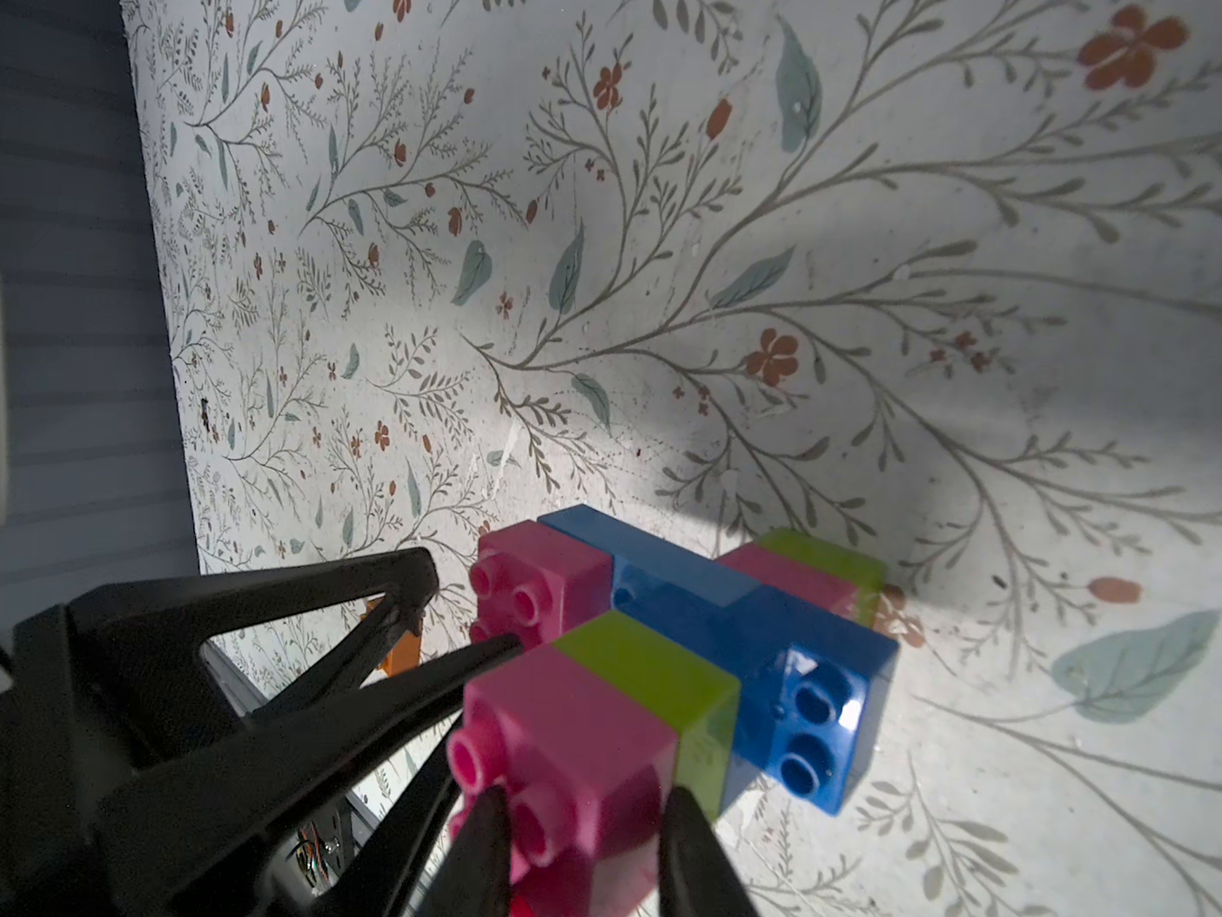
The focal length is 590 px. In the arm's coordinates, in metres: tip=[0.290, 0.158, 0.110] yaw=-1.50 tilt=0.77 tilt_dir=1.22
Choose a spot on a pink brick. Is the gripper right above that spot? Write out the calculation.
Pink brick: at (578, 743)
Where the gripper would land: (597, 818)
Offset right in the image ~ 0.001 m
Offset up in the image ~ 0.015 m
Image right, in the arm's axes = (cos(yaw), sin(yaw)) = (cos(-1.50), sin(-1.50)) = (0.071, -0.997)
Image up, in the arm's axes = (-sin(yaw), cos(yaw)) = (0.997, 0.071)
Move = offset right * image right + offset up * image up = 0.001 * (0.071, -0.997) + 0.015 * (0.997, 0.071) = (0.015, 0.000) m
New position = tip + move = (0.290, 0.158) + (0.015, 0.000) = (0.305, 0.158) m
Distance to move = sqrt(0.015**2 + 0.000**2) = 0.015 m
Lined up (within 0.02 m)? 0.015 < 0.02, so yes
